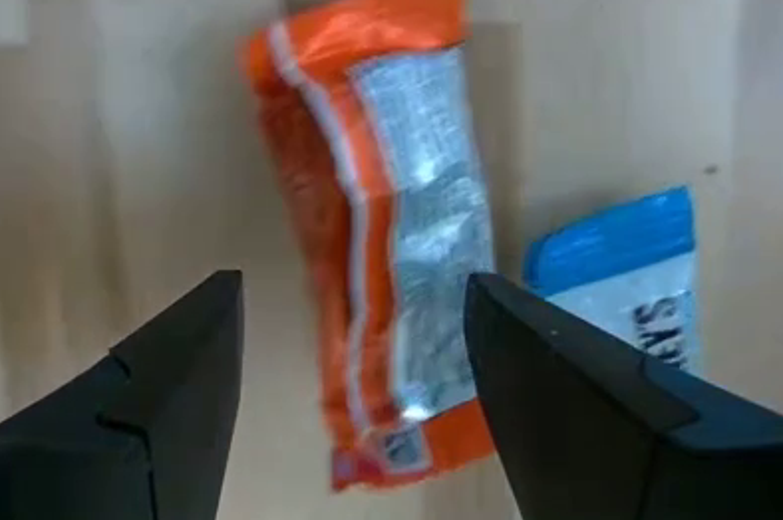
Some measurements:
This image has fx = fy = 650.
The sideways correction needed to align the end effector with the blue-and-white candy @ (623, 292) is 1.8 in right.
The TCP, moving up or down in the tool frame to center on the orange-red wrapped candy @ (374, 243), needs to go 0.5 in up.
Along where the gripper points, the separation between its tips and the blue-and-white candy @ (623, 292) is 0.3 in.
